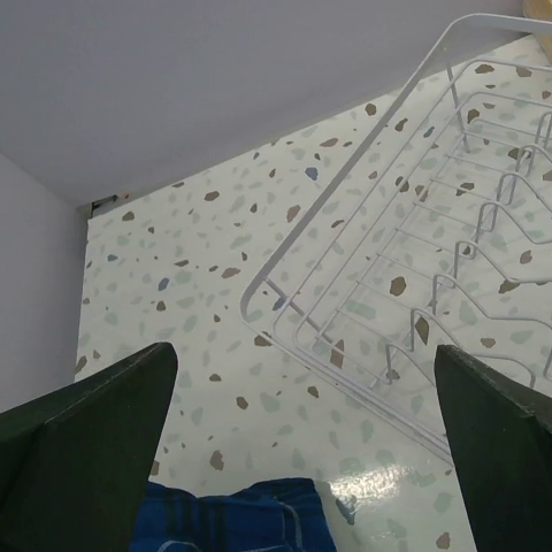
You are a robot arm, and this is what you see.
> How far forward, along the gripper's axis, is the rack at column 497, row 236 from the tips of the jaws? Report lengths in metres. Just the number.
0.205
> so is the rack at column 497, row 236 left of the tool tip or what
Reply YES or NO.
NO
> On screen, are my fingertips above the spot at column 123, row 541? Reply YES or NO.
YES
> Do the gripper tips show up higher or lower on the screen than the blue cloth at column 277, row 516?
higher
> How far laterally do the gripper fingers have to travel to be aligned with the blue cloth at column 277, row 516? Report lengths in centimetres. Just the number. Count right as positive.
-2.3
